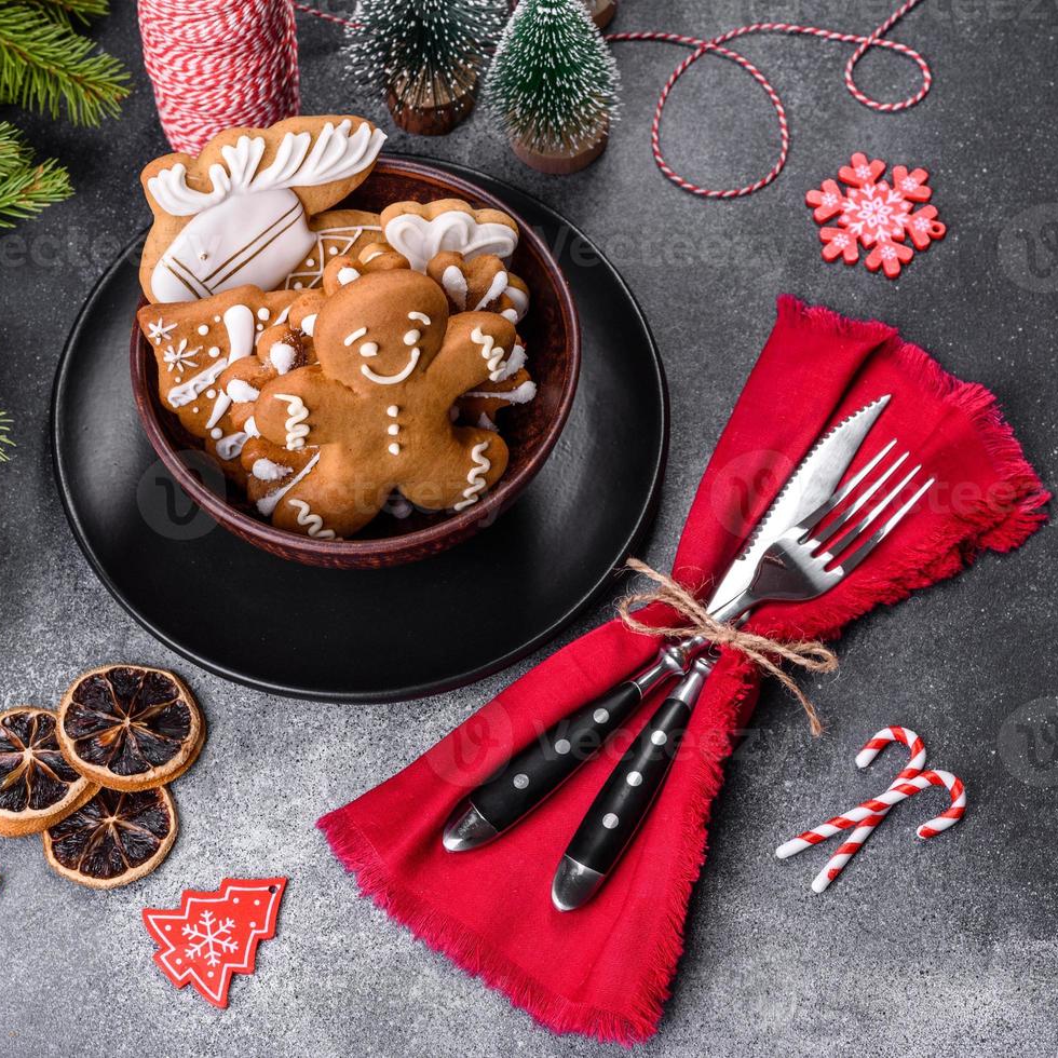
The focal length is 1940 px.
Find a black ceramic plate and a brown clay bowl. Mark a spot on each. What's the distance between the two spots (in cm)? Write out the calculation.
Black ceramic plate: at (380, 604), depth ≈ 67.6 cm
Brown clay bowl: at (517, 421), depth ≈ 65.6 cm
Gap across the image ≈ 7.9 cm
Depth gap = 67.6 − 65.6 = 2.0 cm
Distance = √(gap across the image² + depth gap²) = √(7.9² + 2.0²) = 8.1 cm
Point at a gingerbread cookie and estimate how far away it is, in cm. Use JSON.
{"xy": [383, 406], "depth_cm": 60.7}
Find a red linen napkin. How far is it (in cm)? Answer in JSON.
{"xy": [673, 841], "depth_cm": 66.7}
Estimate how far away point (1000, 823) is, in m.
0.688
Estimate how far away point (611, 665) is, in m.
0.687
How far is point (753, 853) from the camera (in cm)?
68.8
